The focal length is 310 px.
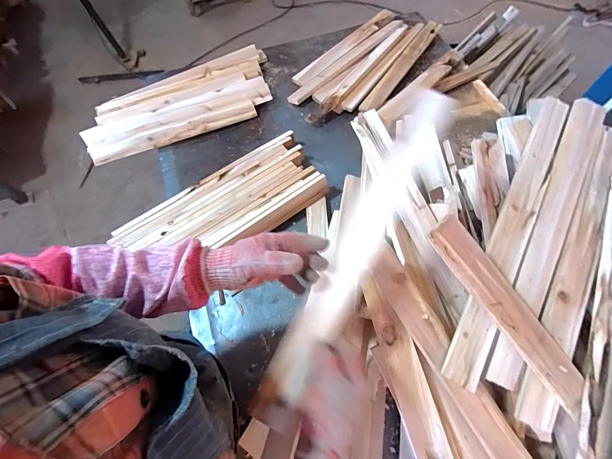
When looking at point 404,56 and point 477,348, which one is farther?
point 404,56

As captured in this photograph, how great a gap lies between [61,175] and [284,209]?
148.8 cm

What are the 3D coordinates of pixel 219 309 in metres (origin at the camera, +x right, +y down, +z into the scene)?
(-0.189, 0.174, 0.671)

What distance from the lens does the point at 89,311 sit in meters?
0.265

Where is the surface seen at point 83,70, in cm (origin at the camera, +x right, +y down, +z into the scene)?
(-151.8, -108.6, 210.8)

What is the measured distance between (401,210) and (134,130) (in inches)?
29.08

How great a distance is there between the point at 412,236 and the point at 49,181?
5.962ft

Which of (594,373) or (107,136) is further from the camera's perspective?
(107,136)

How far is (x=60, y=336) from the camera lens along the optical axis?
0.735 ft

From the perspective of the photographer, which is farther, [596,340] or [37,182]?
[37,182]

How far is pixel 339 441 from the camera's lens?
32.9 cm

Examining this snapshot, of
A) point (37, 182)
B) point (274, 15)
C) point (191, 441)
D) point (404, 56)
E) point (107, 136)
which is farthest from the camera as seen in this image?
point (274, 15)

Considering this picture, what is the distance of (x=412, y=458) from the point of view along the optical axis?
0.500m

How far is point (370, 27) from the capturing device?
1.076 m

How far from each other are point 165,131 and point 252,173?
0.298 metres

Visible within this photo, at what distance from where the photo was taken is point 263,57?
3.381 ft

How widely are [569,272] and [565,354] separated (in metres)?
0.124

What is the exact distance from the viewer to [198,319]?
2.119 ft

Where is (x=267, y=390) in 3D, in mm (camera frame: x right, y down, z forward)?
(-50, 212, 405)

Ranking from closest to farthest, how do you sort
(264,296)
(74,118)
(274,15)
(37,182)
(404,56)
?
(264,296) → (404,56) → (37,182) → (74,118) → (274,15)

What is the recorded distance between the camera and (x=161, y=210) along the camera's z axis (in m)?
0.720

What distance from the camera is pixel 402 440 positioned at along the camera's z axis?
51.7cm

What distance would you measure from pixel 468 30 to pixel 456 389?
1.031 m
